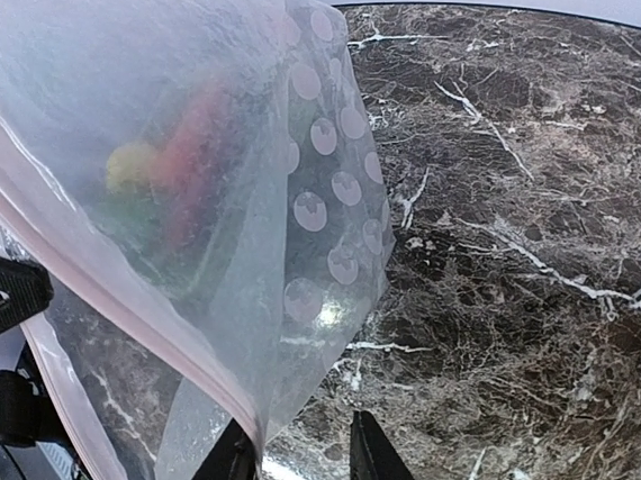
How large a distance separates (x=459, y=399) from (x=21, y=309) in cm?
29.8

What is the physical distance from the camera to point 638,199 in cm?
27.7

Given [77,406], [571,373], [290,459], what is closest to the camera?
[77,406]

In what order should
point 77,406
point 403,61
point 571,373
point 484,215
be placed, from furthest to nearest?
point 403,61, point 484,215, point 571,373, point 77,406

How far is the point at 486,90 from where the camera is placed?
386mm

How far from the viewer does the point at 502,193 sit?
335mm

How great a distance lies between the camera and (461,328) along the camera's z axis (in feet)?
0.994

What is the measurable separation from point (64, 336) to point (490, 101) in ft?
1.409

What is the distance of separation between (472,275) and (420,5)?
41.7 centimetres

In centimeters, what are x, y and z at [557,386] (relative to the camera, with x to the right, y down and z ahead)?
(18.9, 11.6, 25.3)

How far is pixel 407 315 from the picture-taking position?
0.326 meters

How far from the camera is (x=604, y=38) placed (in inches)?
13.83

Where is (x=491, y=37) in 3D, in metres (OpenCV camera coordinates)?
(0.222, -0.256, 0.414)

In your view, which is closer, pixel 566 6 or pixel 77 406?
pixel 77 406

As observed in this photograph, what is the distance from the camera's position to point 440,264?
0.333 metres

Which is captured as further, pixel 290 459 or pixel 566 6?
pixel 566 6

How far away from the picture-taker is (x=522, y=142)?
1.136 feet

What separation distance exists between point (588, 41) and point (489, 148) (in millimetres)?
229

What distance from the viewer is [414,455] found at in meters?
0.273

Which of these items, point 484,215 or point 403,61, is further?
point 403,61

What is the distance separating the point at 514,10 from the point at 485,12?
0.141 feet

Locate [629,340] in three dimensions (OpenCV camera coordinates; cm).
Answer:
(25.5, 8.3, 24.1)

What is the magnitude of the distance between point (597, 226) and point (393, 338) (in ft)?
0.701
